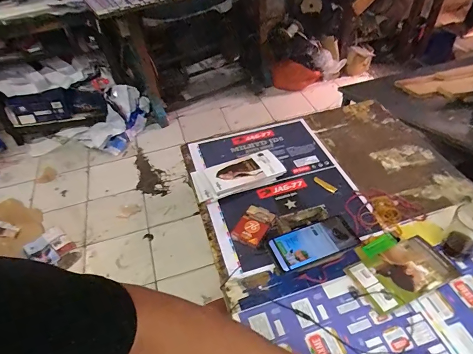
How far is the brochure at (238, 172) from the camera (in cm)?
78.7
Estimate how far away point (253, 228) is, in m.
0.661
